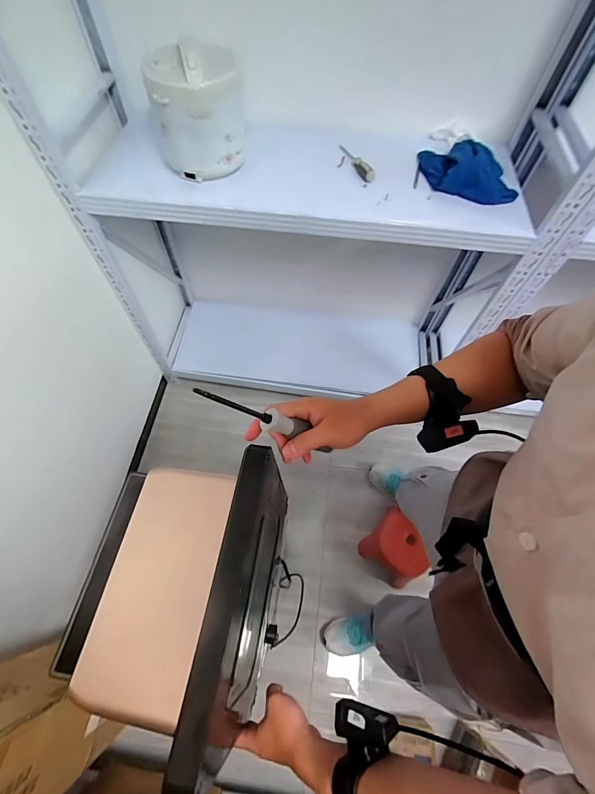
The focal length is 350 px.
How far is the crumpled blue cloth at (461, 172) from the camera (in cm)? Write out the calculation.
Edge pixels: (417, 162), (518, 193)
Real size ≈ 26.0 cm
Size in pixels = sqrt((518 - 417)^2 + (193 - 162)^2) = 106 px
Depth = focal length * real size / size in pixels = 350 * 26.0 / 106 = 85.8 cm
